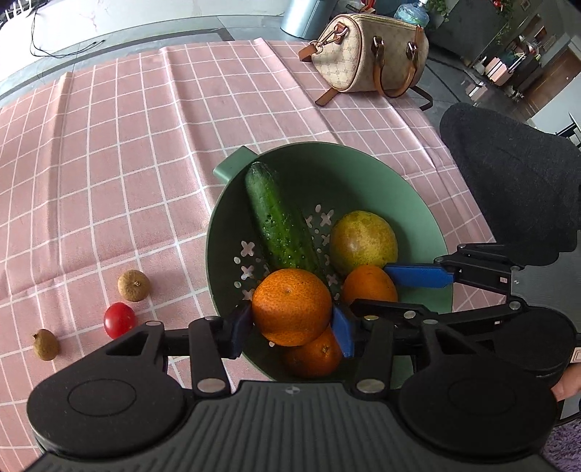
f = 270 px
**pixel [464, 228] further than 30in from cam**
No

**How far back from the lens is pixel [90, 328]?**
6.7in

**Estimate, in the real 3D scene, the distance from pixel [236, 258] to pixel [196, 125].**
7.3in

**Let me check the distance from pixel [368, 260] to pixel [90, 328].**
9.4in

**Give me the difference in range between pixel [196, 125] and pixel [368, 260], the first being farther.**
2.6in

